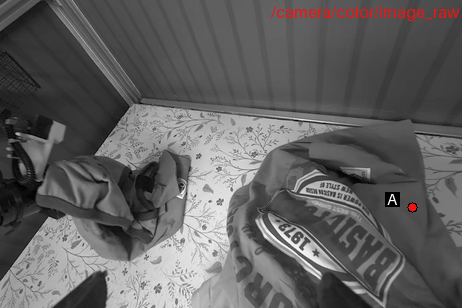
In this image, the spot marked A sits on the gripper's right.
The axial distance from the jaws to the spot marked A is 13 centimetres.
